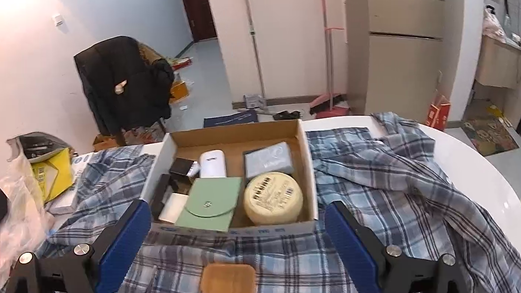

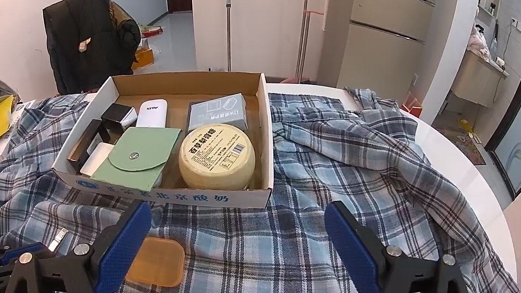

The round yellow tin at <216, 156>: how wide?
0.069 m.
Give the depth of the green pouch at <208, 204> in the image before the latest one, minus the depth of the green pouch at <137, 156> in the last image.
0.070 m.
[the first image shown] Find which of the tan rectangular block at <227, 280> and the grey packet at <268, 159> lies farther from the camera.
The grey packet.
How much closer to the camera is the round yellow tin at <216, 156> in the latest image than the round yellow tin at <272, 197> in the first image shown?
0.061 m.
